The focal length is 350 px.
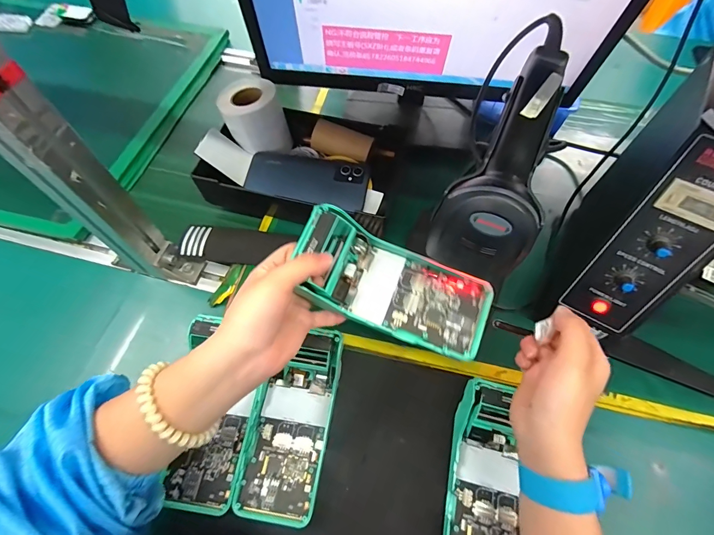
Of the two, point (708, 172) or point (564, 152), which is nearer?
point (708, 172)

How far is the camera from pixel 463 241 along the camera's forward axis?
9.70 inches

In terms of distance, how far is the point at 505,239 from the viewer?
232 millimetres

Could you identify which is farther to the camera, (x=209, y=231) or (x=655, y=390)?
(x=209, y=231)

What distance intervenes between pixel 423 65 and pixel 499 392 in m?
0.406

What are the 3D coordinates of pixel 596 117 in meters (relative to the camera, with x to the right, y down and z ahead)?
(0.389, -0.243, 0.571)

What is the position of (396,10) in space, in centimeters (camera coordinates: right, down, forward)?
(4.5, -29.5, 40.3)

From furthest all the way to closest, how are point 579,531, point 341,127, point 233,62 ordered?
point 233,62, point 341,127, point 579,531

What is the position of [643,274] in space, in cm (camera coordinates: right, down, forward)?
(25.1, 0.6, 30.8)

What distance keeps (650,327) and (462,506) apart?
325 millimetres

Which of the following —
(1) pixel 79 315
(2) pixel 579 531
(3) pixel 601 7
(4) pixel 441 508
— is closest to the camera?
(2) pixel 579 531

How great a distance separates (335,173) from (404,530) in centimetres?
39.5

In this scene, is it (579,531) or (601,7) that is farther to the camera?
(601,7)

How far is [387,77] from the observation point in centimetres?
48.1

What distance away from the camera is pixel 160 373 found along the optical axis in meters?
0.257

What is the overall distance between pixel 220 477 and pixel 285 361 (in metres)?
0.162

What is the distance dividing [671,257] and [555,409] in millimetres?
167

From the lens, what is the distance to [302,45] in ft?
1.506

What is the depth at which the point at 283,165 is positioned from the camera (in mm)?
472

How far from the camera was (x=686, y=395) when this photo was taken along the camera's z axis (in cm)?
36.6

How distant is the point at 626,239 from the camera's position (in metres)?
0.300

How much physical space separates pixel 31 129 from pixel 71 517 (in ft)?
0.875

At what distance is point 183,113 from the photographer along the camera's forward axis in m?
0.598
